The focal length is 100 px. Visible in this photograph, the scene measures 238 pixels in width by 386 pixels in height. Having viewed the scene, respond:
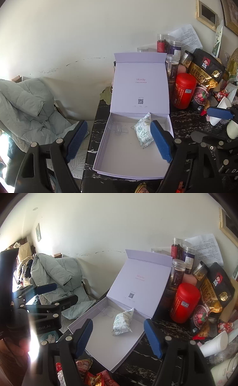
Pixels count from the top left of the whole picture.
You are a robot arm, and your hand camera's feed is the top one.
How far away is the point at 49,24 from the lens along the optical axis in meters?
0.35

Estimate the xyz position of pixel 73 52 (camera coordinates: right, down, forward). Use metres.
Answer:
(-0.265, -0.257, 0.487)

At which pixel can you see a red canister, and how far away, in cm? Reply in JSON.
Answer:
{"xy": [183, 90], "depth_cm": 34.5}

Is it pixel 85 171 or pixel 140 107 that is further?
pixel 140 107

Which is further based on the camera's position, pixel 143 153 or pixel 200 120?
pixel 200 120

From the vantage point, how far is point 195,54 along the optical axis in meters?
0.36

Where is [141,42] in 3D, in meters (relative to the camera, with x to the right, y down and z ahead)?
(0.119, -0.279, 0.442)

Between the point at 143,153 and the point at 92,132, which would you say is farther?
the point at 92,132

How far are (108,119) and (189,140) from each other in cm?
32.7

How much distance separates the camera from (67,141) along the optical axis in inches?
2.85

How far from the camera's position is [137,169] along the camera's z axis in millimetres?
236

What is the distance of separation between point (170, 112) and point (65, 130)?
0.68 meters

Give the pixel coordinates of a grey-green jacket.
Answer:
[24,106]

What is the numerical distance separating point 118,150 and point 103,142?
0.195 feet

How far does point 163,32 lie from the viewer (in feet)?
1.28

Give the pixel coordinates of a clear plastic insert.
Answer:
(118,128)

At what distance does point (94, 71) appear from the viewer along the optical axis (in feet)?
1.84

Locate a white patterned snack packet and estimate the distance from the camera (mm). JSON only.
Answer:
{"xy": [143, 133], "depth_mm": 292}

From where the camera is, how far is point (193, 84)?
12.54 inches

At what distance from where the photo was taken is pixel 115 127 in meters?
0.37

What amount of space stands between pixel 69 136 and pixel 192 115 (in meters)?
0.49

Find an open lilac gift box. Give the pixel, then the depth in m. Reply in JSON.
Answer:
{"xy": [104, 144], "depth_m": 0.300}
